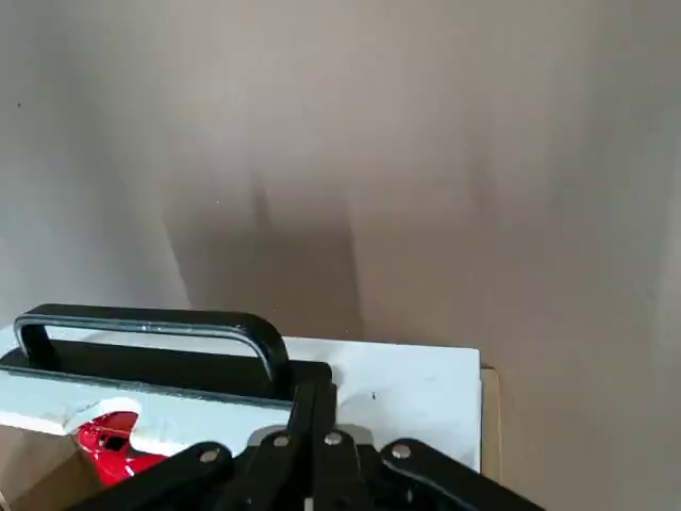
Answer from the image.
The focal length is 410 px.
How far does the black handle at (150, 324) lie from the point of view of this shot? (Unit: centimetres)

17.1 cm from the camera.

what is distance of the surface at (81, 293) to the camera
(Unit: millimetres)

I'd say 442 mm.

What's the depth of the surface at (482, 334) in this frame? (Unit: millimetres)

The camera is 316 mm from the surface at (482, 334).

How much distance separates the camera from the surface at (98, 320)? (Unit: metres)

It's 0.180 m away.

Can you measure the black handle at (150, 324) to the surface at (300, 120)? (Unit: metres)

It's about 0.180 m.

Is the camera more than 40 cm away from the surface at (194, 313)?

No

